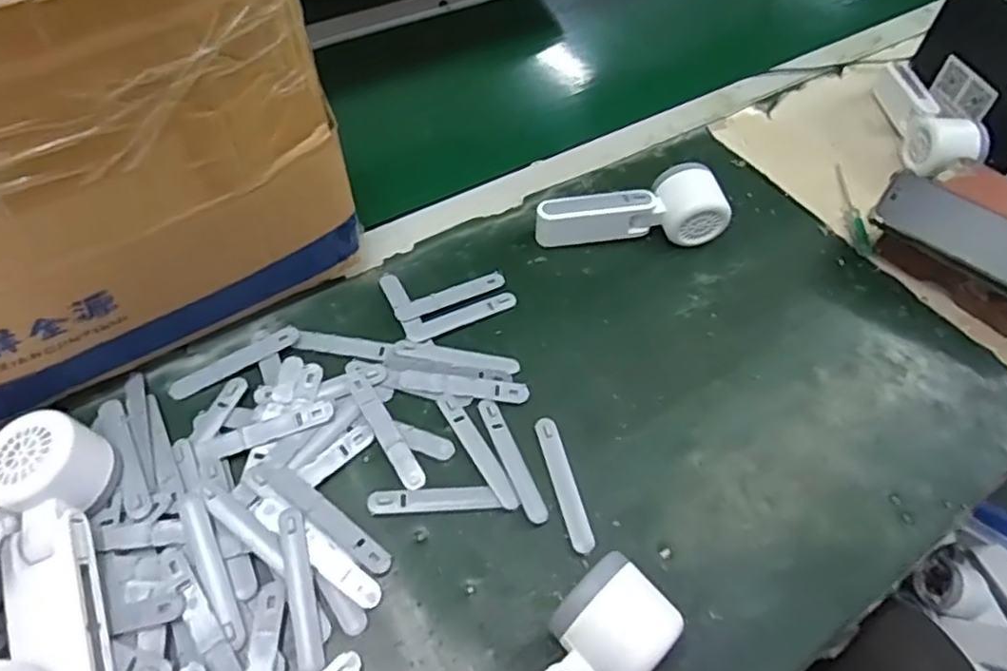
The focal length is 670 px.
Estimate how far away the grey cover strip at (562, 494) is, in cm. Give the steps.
Edges: (542, 417), (587, 555)
True span ≈ 9.9 cm
Span in pixels = sqrt((587 - 542)^2 + (555 - 417)^2) = 145 px
Distance from the camera = focal length * true span / span in pixels = 670 * 9.9 / 145 = 45.7 cm
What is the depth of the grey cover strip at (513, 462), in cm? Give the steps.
Edges: (483, 400), (542, 524)
True span ≈ 9.6 cm
Span in pixels = sqrt((542 - 483)^2 + (524 - 400)^2) = 137 px
Distance from the camera = focal length * true span / span in pixels = 670 * 9.6 / 137 = 46.9 cm
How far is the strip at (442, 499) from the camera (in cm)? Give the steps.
Edges: (367, 504), (496, 498)
True span ≈ 8.6 cm
Span in pixels = sqrt((496 - 367)^2 + (504 - 498)^2) = 129 px
Distance from the camera = focal length * true span / span in pixels = 670 * 8.6 / 129 = 44.7 cm
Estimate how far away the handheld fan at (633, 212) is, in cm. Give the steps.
Edges: (538, 245), (725, 196)
True span ≈ 16.9 cm
Span in pixels = sqrt((725 - 538)^2 + (245 - 196)^2) = 193 px
Distance from the camera = focal length * true span / span in pixels = 670 * 16.9 / 193 = 58.7 cm
